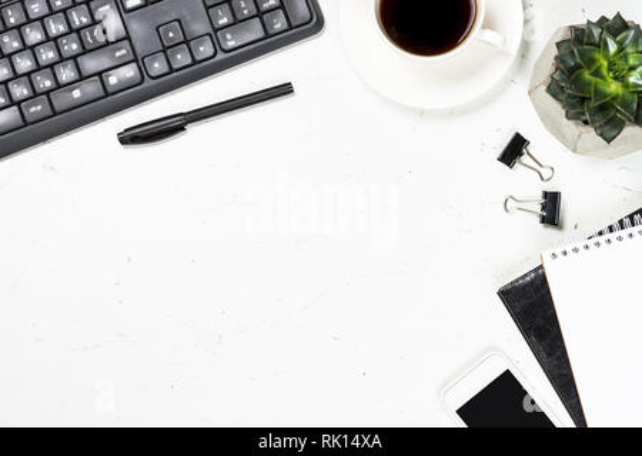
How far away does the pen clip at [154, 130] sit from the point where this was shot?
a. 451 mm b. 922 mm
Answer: b
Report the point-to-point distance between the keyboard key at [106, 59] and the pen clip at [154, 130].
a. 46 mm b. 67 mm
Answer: b
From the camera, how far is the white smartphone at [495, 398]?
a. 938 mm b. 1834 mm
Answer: a
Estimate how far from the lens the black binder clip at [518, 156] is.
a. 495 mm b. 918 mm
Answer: b
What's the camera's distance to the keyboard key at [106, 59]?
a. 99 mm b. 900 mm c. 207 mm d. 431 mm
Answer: b
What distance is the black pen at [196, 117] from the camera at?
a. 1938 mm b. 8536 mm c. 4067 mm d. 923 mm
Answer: d
